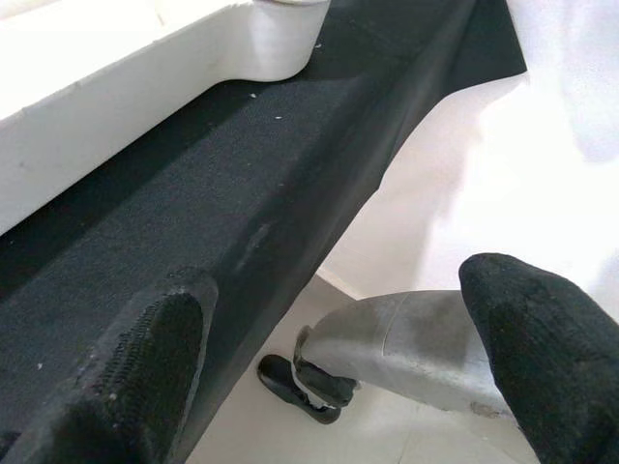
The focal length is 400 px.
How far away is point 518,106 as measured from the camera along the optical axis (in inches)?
16.81

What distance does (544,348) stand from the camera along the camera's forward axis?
0.069m

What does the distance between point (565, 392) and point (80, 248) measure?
0.134m

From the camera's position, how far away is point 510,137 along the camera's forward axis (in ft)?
1.498

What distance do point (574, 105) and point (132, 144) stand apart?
0.428 meters

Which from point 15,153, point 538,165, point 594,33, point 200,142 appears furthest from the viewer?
point 538,165

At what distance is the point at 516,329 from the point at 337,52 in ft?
0.543

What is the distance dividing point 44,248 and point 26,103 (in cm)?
4.8

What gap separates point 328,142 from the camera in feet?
0.573

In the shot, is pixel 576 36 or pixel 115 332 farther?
pixel 576 36

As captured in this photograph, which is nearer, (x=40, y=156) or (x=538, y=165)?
(x=40, y=156)

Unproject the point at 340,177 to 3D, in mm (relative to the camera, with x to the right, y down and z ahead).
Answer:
(11, -25, 177)

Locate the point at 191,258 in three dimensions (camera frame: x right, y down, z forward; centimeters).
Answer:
(-4.2, 0.9, 13.4)

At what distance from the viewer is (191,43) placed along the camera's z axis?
138 millimetres

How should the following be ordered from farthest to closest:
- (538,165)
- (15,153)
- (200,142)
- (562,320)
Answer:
(538,165) > (200,142) > (15,153) > (562,320)

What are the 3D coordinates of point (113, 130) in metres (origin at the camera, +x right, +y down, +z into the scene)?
(-0.069, -0.035, 0.134)

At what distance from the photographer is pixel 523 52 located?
1.269ft

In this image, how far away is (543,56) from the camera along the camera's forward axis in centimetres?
38.2

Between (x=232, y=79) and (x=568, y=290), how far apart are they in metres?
0.158

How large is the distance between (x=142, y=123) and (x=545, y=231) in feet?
1.751

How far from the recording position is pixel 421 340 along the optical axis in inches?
13.94

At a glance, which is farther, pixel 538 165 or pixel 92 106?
pixel 538 165

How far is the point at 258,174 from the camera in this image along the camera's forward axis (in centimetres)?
15.7
